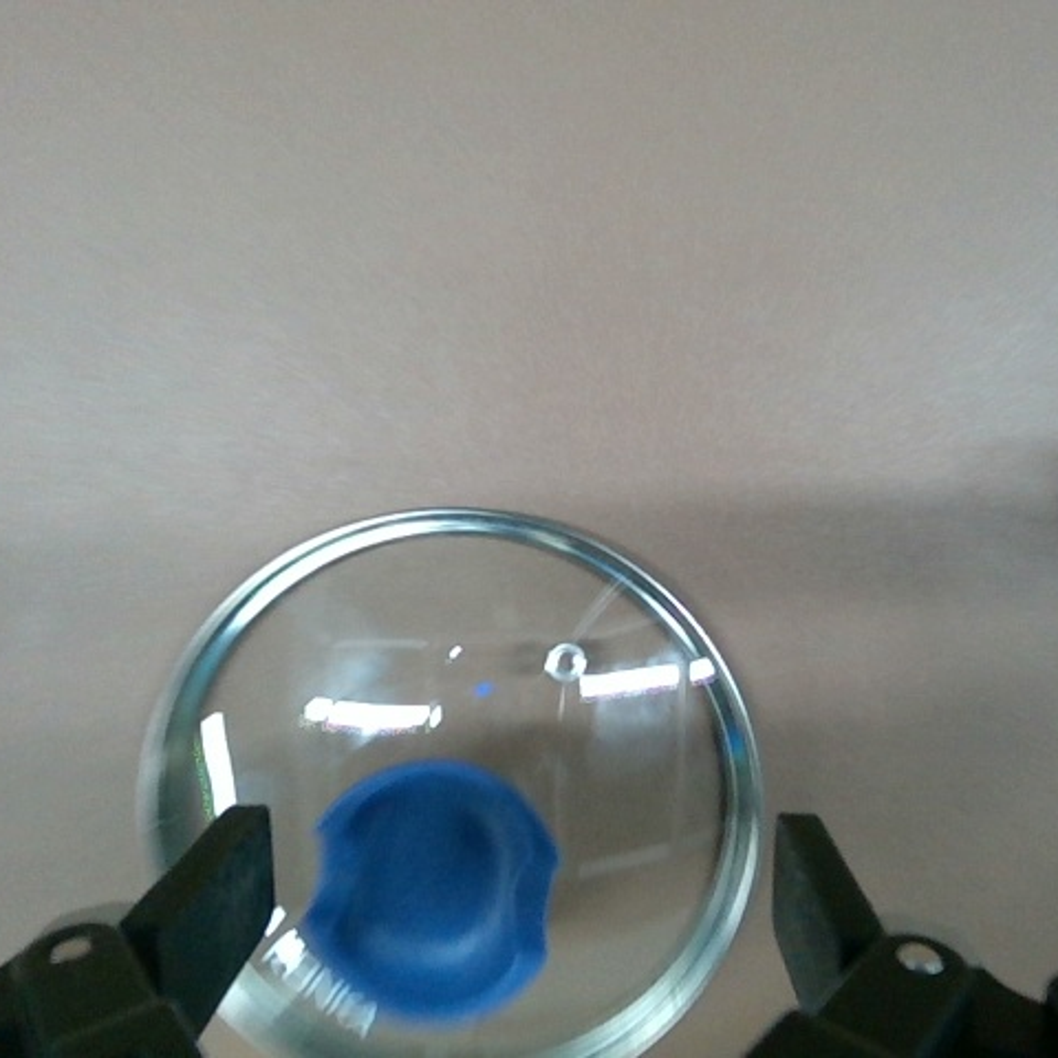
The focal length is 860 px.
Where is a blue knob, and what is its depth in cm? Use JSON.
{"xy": [426, 913], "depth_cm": 19.2}
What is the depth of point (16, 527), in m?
0.237
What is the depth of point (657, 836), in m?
0.250
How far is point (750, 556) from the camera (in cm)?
24.7
